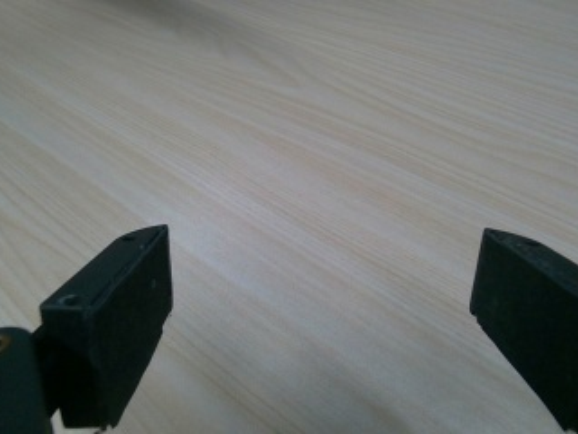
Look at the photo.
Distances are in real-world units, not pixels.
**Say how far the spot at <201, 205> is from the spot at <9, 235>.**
8.1cm

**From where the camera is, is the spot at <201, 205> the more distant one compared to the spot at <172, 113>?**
no

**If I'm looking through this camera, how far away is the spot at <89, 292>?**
6.6cm

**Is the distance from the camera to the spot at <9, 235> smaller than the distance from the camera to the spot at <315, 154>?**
yes

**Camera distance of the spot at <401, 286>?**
15.8cm

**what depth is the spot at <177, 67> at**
25.3cm

